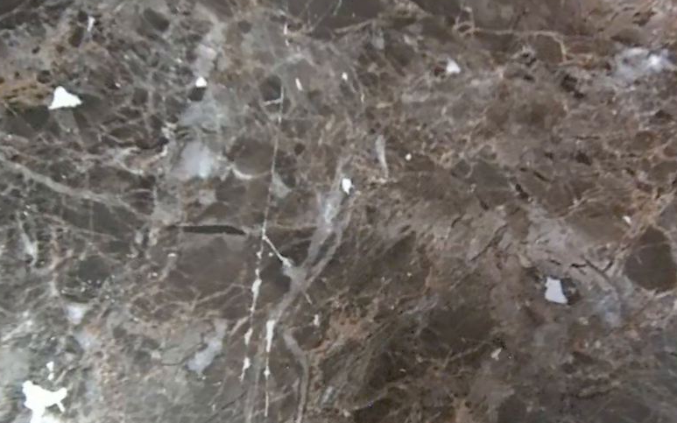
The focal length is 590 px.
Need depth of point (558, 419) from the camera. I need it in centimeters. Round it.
Point (558, 419) appears at a camera distance of 16 centimeters.
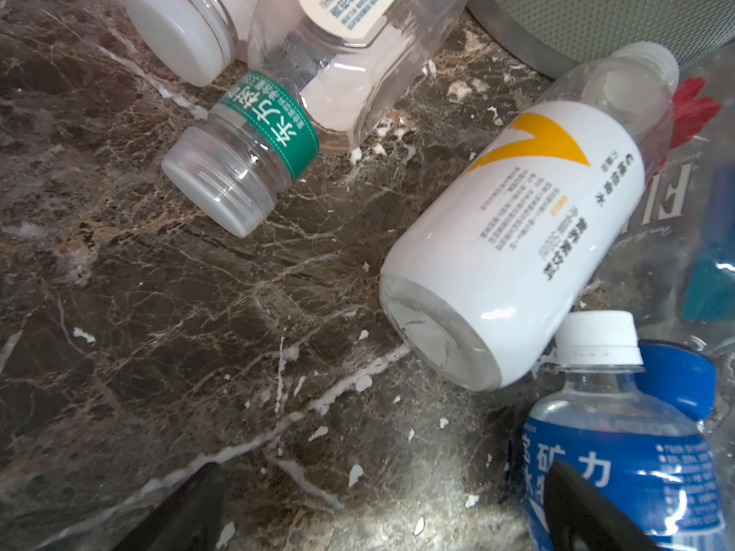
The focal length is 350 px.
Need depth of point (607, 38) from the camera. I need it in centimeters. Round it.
Point (607, 38) appears at a camera distance of 19 centimeters.
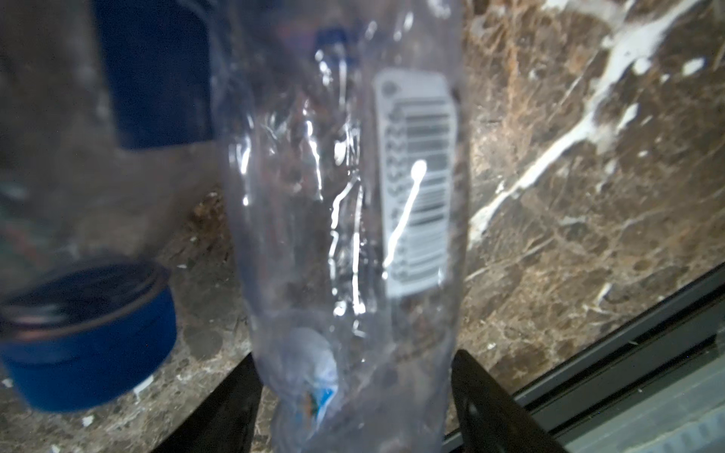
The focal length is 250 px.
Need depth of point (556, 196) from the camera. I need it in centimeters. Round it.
Point (556, 196) appears at a camera distance of 10 centimeters.
